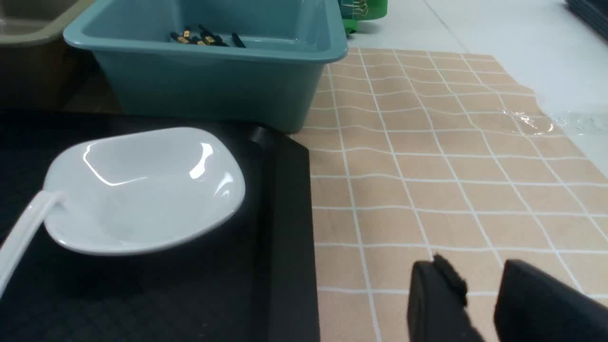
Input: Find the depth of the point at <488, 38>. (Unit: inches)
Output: Close to 26.9 in.
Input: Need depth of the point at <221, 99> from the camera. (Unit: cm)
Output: I'd say 38.4 cm.
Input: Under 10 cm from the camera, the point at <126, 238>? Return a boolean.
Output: false
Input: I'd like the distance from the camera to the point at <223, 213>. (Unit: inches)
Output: It's about 10.7 in away.
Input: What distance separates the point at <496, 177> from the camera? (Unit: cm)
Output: Somewhere near 38.2 cm.
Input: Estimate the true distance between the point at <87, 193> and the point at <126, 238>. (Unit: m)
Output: It comes to 0.048 m.
